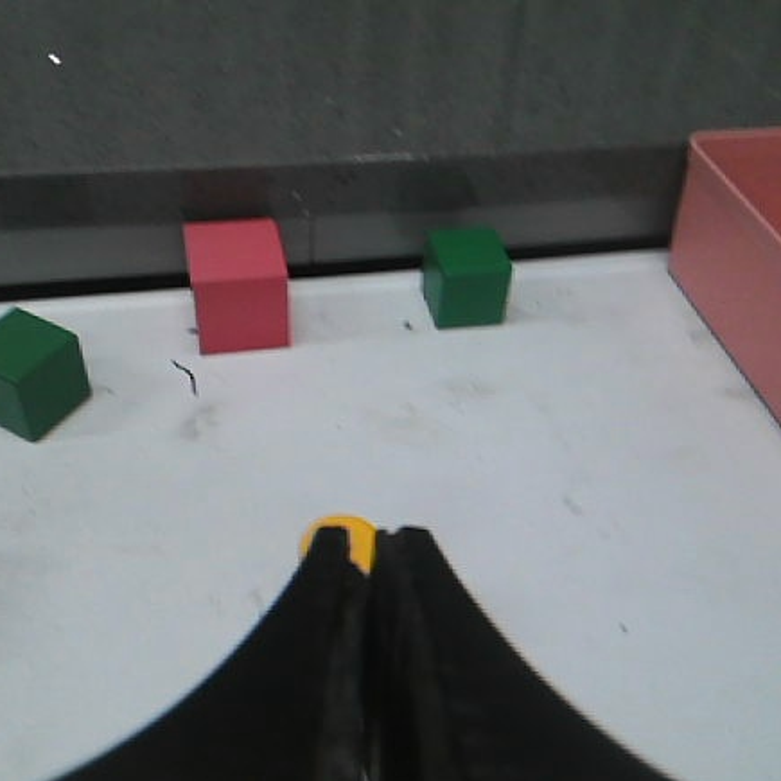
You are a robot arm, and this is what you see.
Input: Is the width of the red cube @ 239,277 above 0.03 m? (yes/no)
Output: Yes
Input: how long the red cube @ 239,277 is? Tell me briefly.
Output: Estimated 0.082 m.
